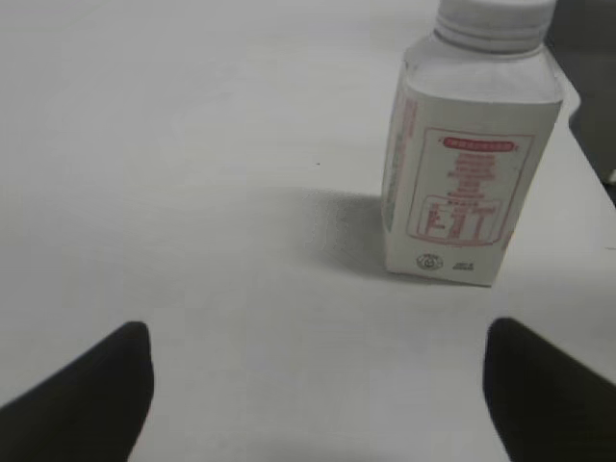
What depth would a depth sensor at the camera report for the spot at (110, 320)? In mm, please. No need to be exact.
185 millimetres
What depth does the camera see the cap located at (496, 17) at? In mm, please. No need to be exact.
150 millimetres
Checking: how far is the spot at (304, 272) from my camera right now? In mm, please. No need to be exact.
210 millimetres
